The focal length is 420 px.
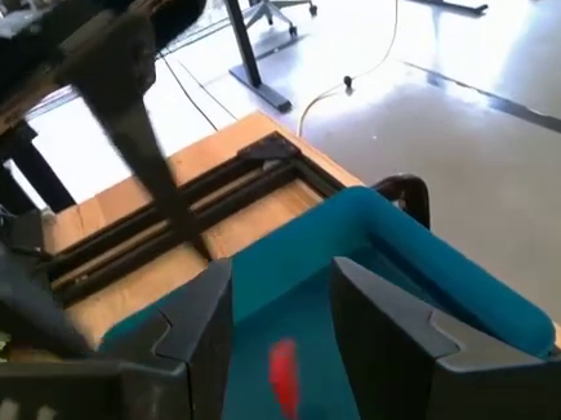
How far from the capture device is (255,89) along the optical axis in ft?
8.387

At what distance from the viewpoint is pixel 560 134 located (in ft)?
5.661

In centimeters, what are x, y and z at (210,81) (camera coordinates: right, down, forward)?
(-47.6, -87.1, 279.2)

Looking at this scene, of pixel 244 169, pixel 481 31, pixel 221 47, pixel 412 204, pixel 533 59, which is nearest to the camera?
pixel 412 204

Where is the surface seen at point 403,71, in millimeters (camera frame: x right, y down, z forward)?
(675, -772, 2370)

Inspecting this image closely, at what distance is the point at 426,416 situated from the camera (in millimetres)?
64

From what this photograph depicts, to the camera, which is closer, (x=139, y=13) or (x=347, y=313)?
(x=347, y=313)

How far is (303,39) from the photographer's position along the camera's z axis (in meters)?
2.997

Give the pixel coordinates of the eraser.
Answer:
(280, 365)

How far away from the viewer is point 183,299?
7.8 cm

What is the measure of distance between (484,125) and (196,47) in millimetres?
2368

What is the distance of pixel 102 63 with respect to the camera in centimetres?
13.9

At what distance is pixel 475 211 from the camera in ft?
5.050

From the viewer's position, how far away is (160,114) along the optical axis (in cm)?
261.1

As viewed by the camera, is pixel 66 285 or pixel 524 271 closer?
pixel 66 285

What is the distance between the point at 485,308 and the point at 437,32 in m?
2.712

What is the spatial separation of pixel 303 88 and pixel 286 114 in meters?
0.277

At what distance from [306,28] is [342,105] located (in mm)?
1186
